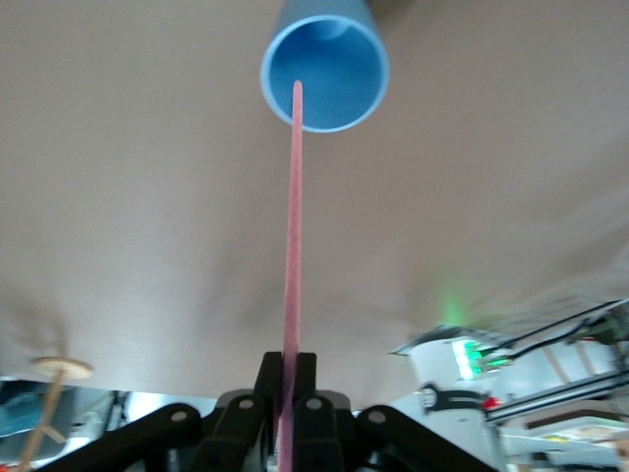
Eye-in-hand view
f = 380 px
Input: Compute the depth of the chopstick at (292, 245) in camera coordinates.
Output: 169mm
Input: What's the range from the camera to the spot at pixel (146, 241)?
Output: 553mm
Input: Work out how far the spot at pixel (290, 292) is from the camera's viewpoint.
Output: 159mm
